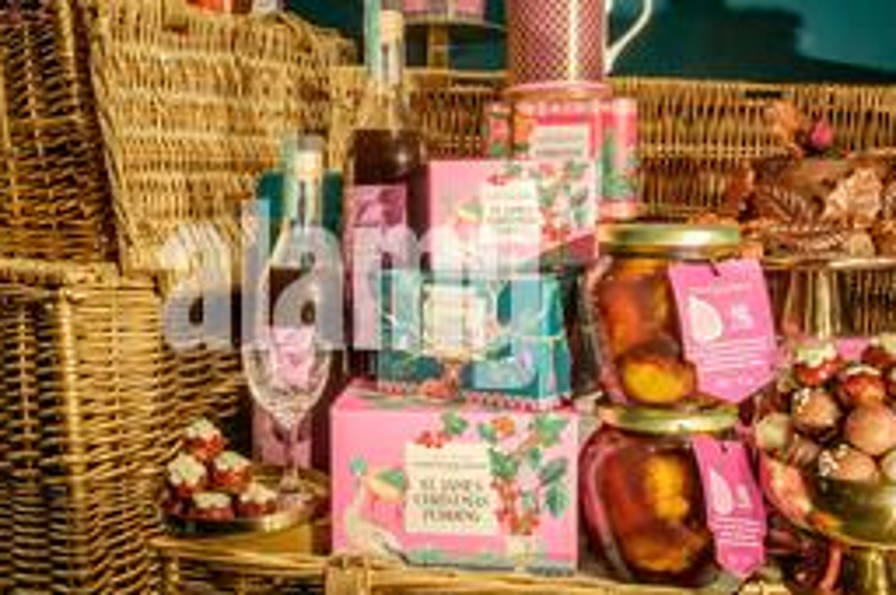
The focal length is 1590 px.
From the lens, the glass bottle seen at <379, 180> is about 1.20 metres away.
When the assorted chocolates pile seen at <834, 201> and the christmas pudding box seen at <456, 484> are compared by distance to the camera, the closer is the christmas pudding box.
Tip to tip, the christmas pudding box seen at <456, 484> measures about 0.15 metres.
